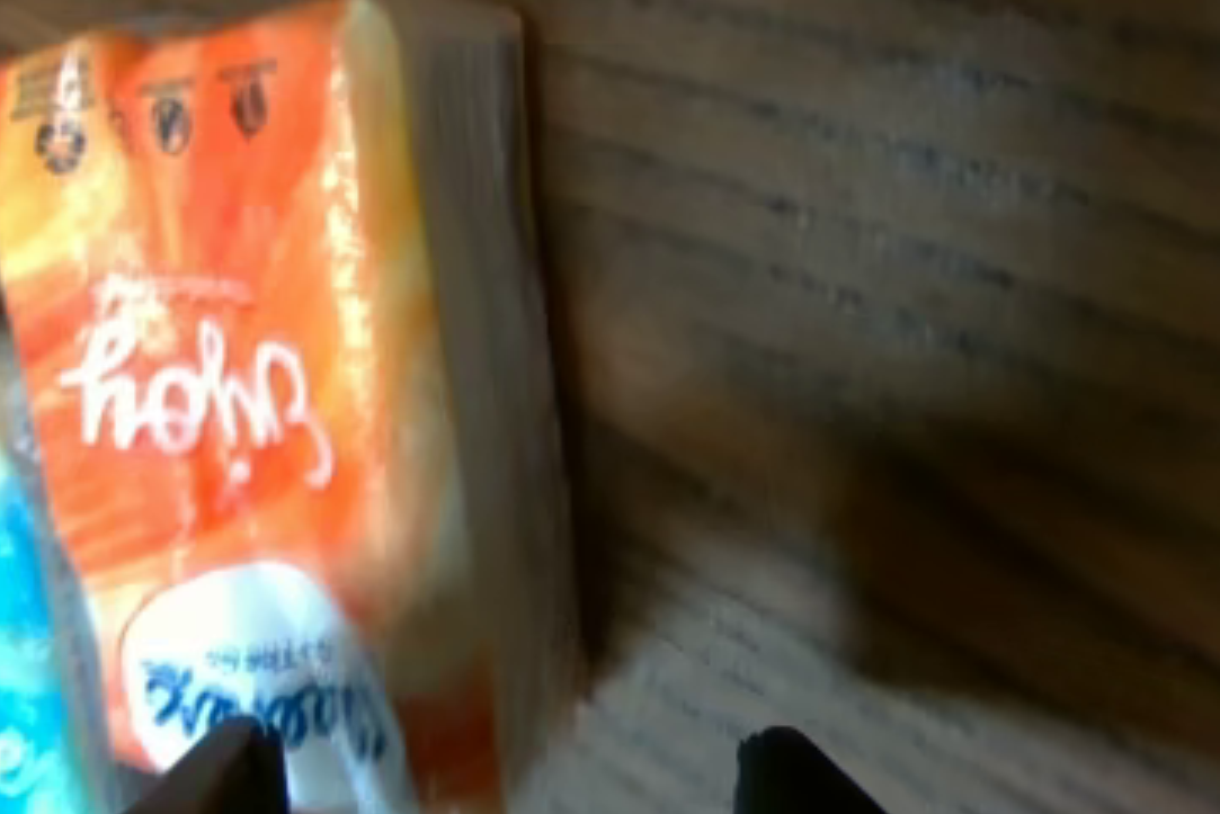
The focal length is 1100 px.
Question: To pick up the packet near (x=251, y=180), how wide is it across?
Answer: 4.9 centimetres wide.

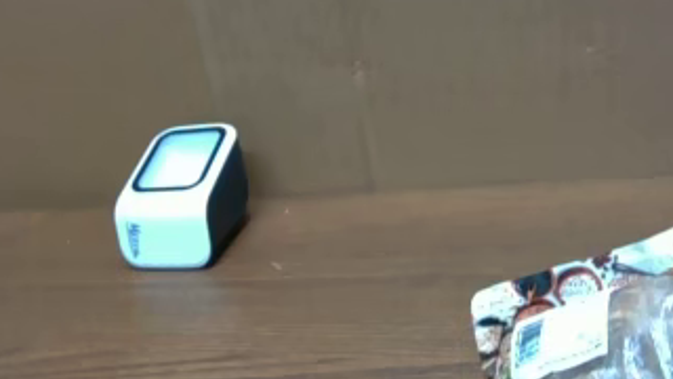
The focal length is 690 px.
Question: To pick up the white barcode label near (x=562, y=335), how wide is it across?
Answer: 4.3 centimetres wide.

